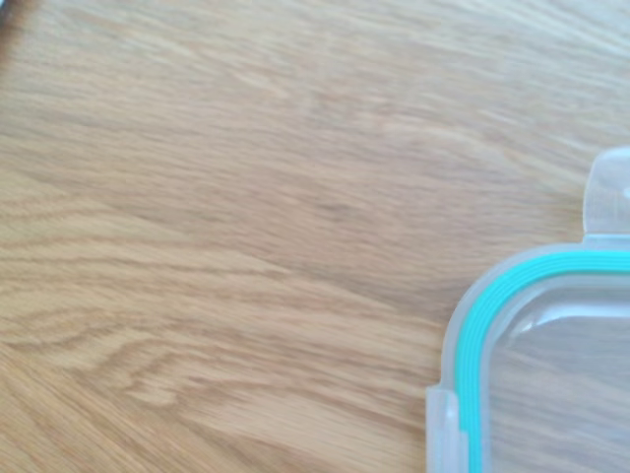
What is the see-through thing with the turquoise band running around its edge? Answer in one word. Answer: Lid
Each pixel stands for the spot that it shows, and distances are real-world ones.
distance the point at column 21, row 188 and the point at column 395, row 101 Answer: Approximately 11.8 centimetres
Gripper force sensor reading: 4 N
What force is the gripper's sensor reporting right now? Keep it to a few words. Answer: 4 N
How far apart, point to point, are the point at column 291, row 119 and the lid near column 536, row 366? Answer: Approximately 10.1 centimetres
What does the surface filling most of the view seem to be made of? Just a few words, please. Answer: Wood, or a wood-look laminate
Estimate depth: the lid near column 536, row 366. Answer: Approximately 16.4 centimetres
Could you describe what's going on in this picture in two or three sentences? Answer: A clear plastic lid with a turquoise seal and clip-style flaps sits at the lower right, only partly in view. It rests on a light brown surface with a visible wood grain. The rest of the surface is mostly empty, and the picture is a bit blurry.
